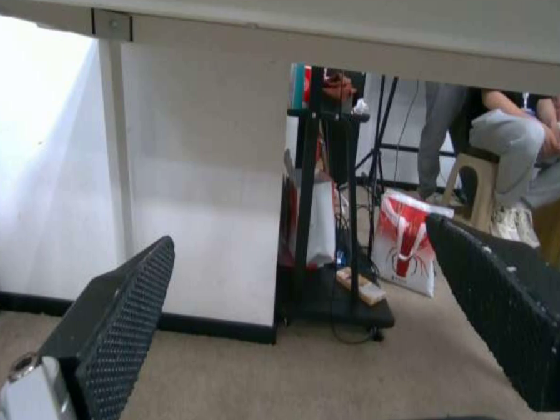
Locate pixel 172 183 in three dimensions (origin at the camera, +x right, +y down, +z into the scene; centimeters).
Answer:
(-30.9, -5.6, 87.4)

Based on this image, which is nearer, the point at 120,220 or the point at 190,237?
the point at 120,220

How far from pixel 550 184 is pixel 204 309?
1.782 metres

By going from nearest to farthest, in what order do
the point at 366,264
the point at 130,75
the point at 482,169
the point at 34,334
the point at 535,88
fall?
the point at 535,88 → the point at 130,75 → the point at 34,334 → the point at 366,264 → the point at 482,169

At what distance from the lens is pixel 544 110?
160.4cm

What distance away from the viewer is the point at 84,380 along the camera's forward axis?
6.3 centimetres

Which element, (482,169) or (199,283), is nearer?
(199,283)

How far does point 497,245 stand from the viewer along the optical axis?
0.093 meters

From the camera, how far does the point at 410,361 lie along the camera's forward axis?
101.6cm

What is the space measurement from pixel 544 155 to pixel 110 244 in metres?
1.987

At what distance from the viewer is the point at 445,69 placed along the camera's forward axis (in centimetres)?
68.6

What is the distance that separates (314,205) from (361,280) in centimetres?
29.8

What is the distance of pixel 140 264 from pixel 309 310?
3.252 ft

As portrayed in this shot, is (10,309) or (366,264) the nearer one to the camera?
(10,309)

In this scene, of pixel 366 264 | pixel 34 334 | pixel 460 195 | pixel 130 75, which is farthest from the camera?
pixel 460 195

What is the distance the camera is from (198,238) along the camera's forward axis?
916mm

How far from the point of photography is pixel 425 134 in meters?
2.145

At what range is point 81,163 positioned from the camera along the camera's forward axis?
0.865 metres

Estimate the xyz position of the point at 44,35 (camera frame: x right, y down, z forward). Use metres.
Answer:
(-0.622, -0.346, 0.786)

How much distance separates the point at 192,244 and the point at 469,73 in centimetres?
79.0

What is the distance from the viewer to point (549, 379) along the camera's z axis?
0.227 ft

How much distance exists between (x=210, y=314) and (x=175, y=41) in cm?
61.3

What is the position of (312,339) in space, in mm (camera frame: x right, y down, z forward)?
(114, 331, 1042)
